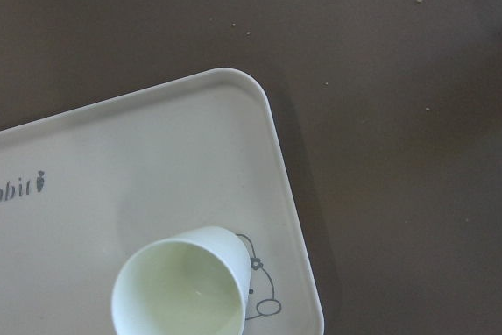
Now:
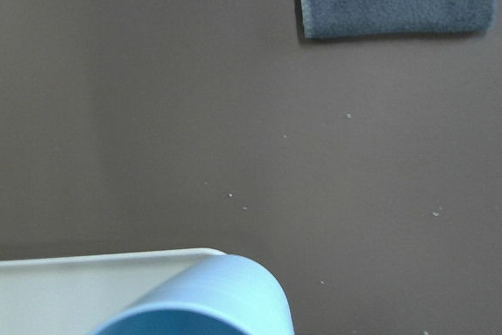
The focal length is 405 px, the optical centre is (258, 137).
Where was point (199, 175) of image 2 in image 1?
[203, 14]
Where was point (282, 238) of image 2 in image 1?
[286, 52]
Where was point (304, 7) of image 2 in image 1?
out of view
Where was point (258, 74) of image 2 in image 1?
out of view
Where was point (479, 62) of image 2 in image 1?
out of view
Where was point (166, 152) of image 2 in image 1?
[170, 0]
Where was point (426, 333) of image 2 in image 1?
[430, 109]
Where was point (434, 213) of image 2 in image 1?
[419, 0]
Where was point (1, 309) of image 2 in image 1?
[52, 166]
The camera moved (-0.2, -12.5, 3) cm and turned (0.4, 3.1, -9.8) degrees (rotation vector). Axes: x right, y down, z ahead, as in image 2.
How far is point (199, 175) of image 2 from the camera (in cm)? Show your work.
In image 1: (203, 14)
Lens distortion: small
Without the rotation = (203, 14) rotated by (-0.4, -3.1, 9.8) degrees = (202, 7)
Disparity in y = 7 - 175 = -168 px
Pixels from centre = 7 - 137 = -130 px
Depth = (focal length * move down - pixels from centre * move ahead) / disparity = (405 * (-12.5) - (-130) * 3) / (-168) = (-5062.5 - (-390)) / (-168) = -4672.5 / (-168) = 27.8 cm
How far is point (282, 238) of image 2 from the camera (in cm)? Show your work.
In image 1: (286, 52)
Lens distortion: small
Without the rotation = (286, 52) rotated by (-0.4, -3.1, 9.8) degrees = (278, 59)
Disparity in y = 59 - 238 = -179 px
Pixels from centre = 59 - 137 = -78 px
Depth = (focal length * move down - pixels from centre * move ahead) / disparity = (405 * (-12.5) - (-78) * 3) / (-179) = (-5062.5 - (-234)) / (-179) = -4828.5 / (-179) = 27.0 cm
